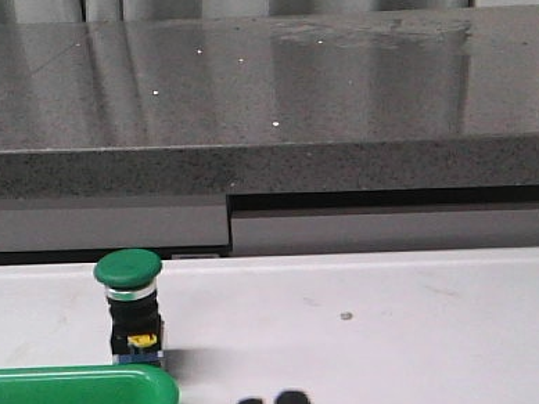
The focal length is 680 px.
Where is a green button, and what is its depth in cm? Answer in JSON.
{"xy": [129, 269], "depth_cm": 38.9}
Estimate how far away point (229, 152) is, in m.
0.511
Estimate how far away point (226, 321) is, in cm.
47.8
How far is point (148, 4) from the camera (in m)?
1.096
